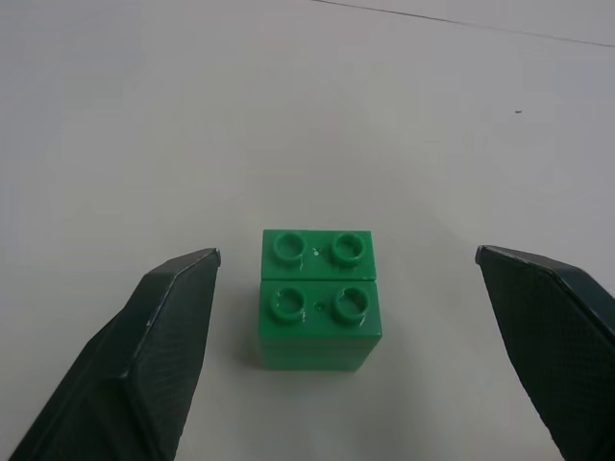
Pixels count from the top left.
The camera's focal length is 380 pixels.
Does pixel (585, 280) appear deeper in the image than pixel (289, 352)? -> no
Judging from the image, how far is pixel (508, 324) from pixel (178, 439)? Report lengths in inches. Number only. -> 2.9
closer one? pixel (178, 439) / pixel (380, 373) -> pixel (178, 439)
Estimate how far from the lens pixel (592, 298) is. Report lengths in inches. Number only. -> 2.5
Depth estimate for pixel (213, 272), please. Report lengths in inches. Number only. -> 3.6
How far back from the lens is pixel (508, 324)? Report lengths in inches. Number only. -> 3.3
